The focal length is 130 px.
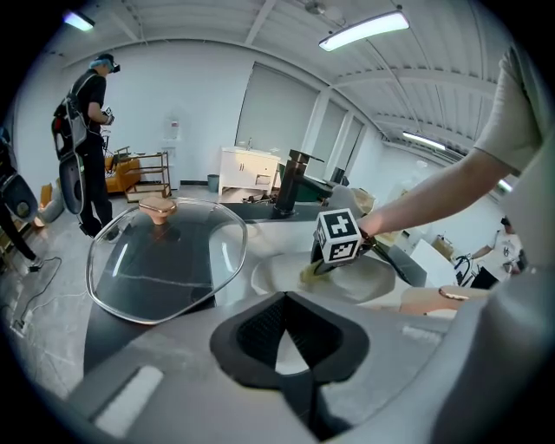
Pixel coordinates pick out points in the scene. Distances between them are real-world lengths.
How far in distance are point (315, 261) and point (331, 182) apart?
10.810ft

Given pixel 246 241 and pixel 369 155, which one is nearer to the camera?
pixel 246 241

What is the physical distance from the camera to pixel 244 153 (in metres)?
1.870

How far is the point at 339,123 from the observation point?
264.1cm

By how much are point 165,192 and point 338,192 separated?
7.342 ft

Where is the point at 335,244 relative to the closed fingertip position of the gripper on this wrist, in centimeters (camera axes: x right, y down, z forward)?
(8.1, -2.1, 9.5)

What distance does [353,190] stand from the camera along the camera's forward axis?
2704 millimetres

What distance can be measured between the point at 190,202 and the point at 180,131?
95.34 inches

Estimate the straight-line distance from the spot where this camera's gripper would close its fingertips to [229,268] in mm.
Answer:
136

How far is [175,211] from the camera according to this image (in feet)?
0.529

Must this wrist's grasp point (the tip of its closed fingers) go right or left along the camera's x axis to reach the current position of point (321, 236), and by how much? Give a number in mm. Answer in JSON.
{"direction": "right", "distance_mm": 69}

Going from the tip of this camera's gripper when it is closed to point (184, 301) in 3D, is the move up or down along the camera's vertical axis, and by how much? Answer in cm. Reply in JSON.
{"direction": "down", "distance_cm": 3.9}

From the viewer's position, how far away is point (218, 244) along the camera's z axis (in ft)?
0.764

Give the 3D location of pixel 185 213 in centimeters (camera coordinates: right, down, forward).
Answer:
(-21.3, -2.6, 25.5)

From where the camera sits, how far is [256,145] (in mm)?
2350

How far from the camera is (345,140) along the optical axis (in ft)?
9.827

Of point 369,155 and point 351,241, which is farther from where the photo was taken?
point 369,155

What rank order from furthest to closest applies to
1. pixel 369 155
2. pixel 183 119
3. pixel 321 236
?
pixel 369 155 > pixel 183 119 > pixel 321 236

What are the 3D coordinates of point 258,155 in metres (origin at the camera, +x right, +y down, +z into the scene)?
(-0.359, -1.148, 1.989)

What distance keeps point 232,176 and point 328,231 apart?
7.073 feet

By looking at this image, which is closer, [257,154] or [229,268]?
[229,268]

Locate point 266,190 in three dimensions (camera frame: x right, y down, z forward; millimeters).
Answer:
(-272, -679, 2480)

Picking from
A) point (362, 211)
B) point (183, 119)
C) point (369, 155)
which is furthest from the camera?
point (369, 155)

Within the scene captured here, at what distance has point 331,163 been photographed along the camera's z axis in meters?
3.166

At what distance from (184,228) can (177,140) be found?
7.903ft

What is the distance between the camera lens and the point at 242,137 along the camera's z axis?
7.089 ft

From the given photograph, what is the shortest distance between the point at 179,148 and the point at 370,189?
5468 millimetres
